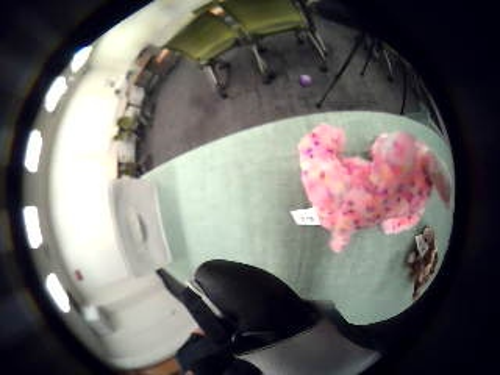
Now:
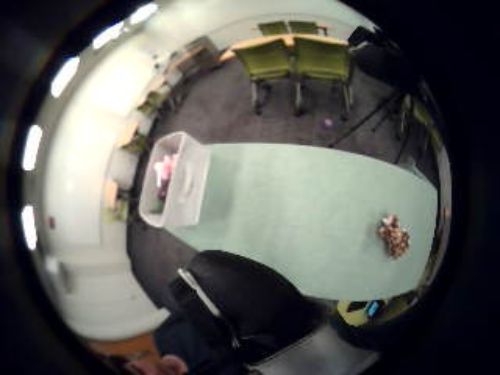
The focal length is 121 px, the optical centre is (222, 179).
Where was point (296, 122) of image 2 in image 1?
[268, 91]
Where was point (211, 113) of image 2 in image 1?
[180, 115]
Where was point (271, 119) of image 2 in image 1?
[240, 97]
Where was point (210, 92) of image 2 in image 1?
[174, 95]
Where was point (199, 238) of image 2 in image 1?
[178, 274]
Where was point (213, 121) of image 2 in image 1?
[184, 123]
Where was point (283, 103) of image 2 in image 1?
[247, 75]
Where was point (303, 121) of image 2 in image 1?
[277, 86]
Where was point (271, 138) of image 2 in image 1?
[246, 120]
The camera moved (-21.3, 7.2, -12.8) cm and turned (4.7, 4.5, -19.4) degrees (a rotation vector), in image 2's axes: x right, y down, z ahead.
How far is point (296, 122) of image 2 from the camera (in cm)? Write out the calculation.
Match in image 1: (268, 91)
Lens distortion: too large to triangulate
Depth: about 98.9 cm
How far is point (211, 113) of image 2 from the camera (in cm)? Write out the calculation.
Match in image 1: (180, 115)
Lens distortion: too large to triangulate
Depth: about 157.4 cm
